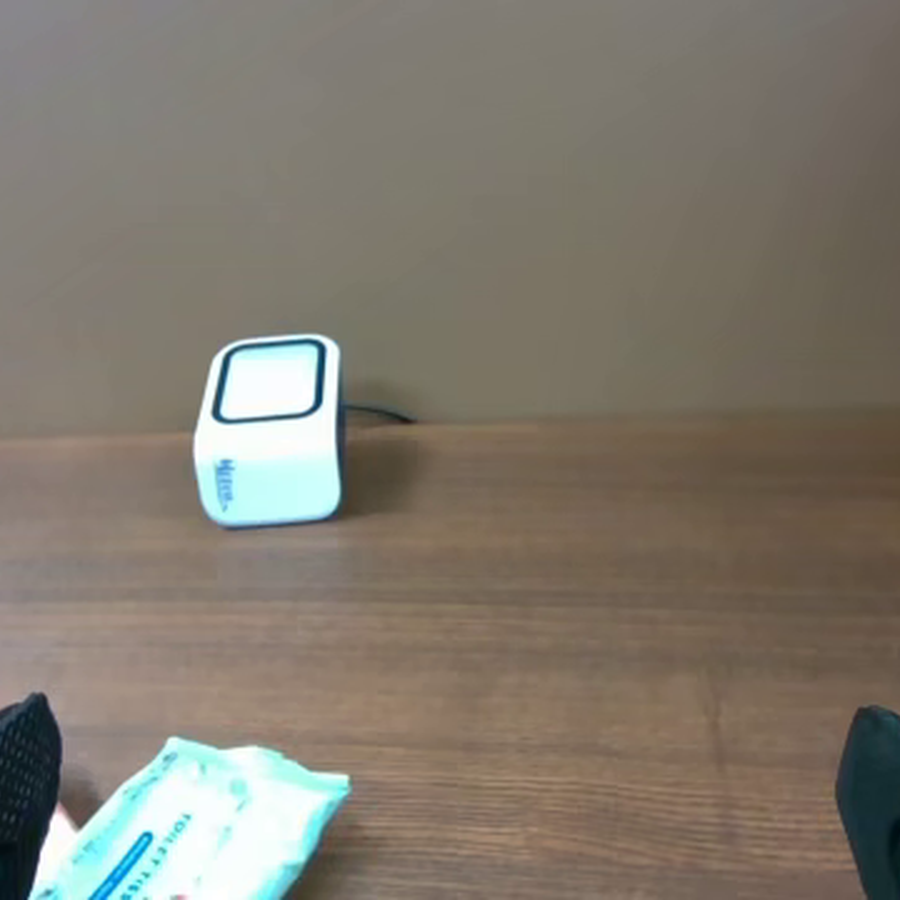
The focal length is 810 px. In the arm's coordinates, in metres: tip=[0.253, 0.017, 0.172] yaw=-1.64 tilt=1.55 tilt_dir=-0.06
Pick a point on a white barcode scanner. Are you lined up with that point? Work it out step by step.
White barcode scanner: at (266, 448)
Where the gripper would land if it went straight down: below the image
Error right in the image ≈ -0.127 m
Error up in the image ≈ 0.378 m
Image right, in the arm's axes = (cos(yaw), sin(yaw)) = (cos(-1.64), sin(-1.64)) = (-0.069, -0.998)
Image up, in the arm's axes = (-sin(yaw), cos(yaw)) = (0.998, -0.069)
Move = error right × image right + error up × image up = -0.127 × (-0.069, -0.998) + 0.378 × (0.998, -0.069) = (0.386, 0.101) m
Target = tip + move = (0.253, 0.017) + (0.386, 0.101) = (0.639, 0.118) m
Distance to move = √(0.386² + 0.101²) = 0.399 m
Lined up (within 0.02 m)? 0.399 ≥ 0.02, so no
